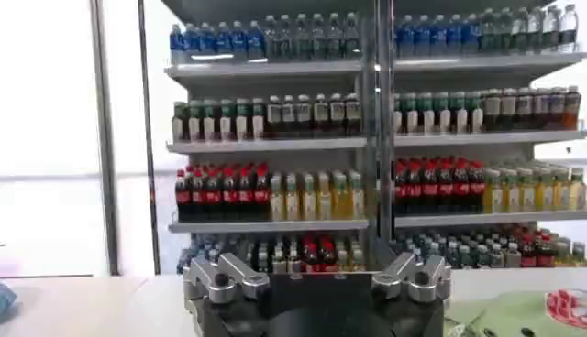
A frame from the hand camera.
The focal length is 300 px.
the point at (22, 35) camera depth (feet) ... 6.1
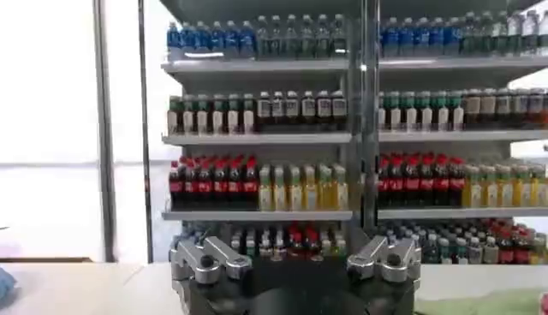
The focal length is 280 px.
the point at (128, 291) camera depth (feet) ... 1.7
